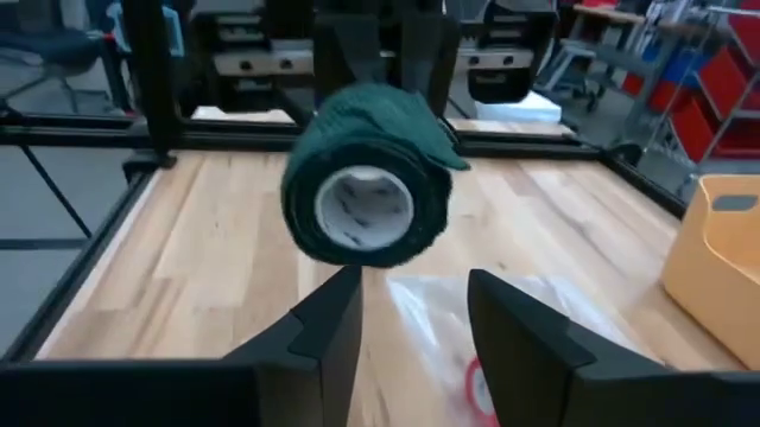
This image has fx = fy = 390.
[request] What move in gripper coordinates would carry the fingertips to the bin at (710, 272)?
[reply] Right 28.4 centimetres, down 11.2 centimetres, forward 20.8 centimetres.
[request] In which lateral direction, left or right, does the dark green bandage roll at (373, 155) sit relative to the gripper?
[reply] Left.
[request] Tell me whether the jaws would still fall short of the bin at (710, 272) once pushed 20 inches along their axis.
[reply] No.
